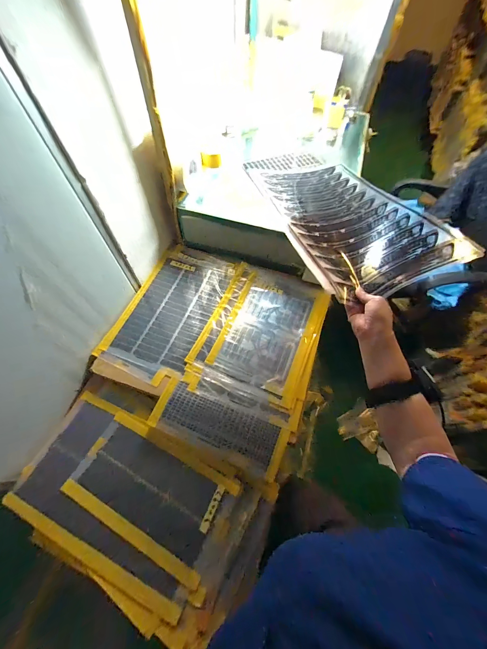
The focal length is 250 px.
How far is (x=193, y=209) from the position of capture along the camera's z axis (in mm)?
906

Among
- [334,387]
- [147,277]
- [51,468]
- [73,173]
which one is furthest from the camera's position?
[334,387]

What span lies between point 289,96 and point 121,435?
1.557 metres

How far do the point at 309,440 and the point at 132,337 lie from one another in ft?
3.137

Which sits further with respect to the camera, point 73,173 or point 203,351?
point 203,351

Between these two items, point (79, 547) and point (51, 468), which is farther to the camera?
point (51, 468)

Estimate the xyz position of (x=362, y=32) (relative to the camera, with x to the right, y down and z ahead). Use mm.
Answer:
(536, -1318, 1128)

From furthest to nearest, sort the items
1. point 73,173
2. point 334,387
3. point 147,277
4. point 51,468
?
point 334,387 > point 147,277 > point 51,468 > point 73,173

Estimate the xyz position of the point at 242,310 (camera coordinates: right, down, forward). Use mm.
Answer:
(-5, -53, 925)

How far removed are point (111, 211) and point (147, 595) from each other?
3.246 ft

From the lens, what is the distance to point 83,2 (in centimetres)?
49.3

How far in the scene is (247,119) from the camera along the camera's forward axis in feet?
3.872

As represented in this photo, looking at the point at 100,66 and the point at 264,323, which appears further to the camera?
the point at 264,323

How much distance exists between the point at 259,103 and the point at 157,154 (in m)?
0.719

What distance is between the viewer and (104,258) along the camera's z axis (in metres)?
0.772

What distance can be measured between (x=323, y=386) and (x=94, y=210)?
1.253 meters

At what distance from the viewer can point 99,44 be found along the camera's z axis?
54.5cm

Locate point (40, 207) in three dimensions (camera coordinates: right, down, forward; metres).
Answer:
(-0.454, -0.262, 0.560)

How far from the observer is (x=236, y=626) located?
1.918 ft

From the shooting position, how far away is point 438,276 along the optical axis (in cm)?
114.2

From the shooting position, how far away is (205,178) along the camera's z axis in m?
1.155

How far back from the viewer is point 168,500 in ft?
2.240

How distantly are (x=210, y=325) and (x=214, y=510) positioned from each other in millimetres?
549
